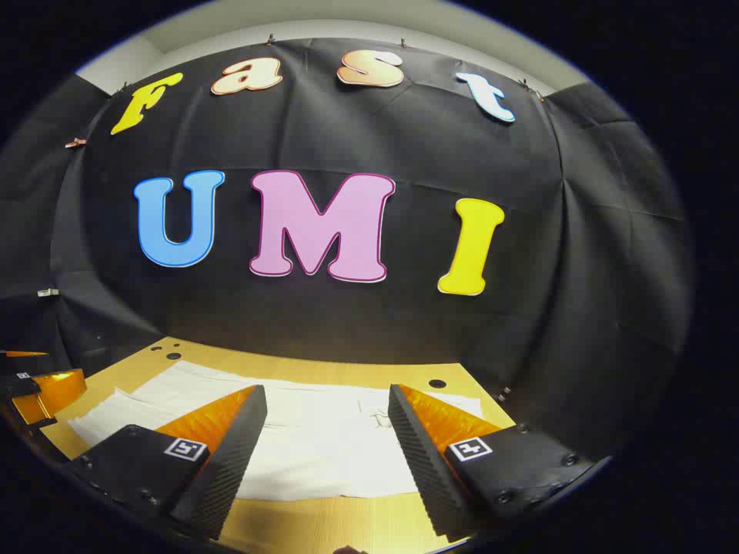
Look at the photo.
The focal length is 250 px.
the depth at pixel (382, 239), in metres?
0.614
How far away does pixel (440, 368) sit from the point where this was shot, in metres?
0.761
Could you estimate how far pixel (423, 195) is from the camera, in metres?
0.595
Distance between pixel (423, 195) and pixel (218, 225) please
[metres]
0.545
